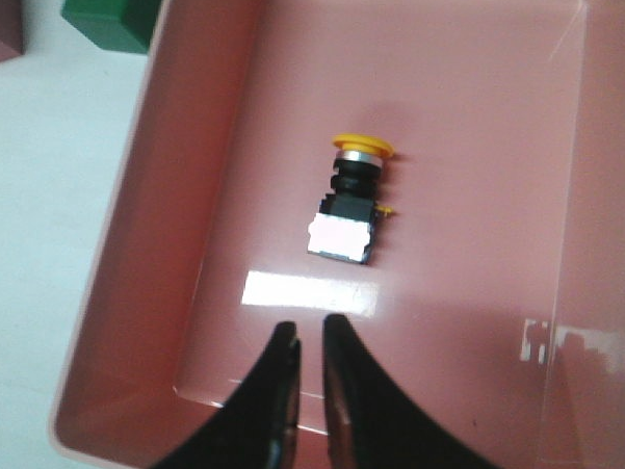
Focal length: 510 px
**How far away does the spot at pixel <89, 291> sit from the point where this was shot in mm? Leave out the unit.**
244

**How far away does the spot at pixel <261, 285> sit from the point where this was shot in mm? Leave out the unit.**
331

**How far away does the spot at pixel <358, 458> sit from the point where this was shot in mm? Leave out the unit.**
67

